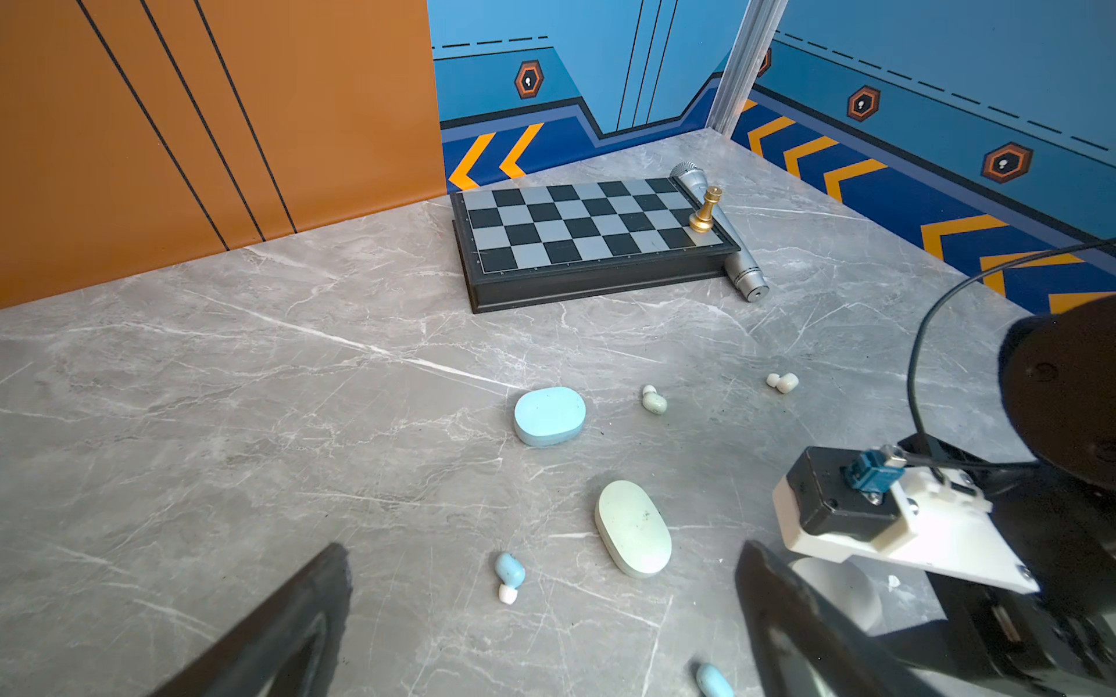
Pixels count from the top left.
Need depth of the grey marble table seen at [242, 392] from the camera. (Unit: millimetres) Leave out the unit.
331

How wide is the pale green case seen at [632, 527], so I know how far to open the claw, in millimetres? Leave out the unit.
43

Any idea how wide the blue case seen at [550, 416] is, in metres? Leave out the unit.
0.059

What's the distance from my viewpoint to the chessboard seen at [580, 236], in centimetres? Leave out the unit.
44.8

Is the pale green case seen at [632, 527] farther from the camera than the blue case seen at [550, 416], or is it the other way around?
blue case

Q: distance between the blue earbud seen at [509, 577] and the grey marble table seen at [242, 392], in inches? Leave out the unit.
10.5

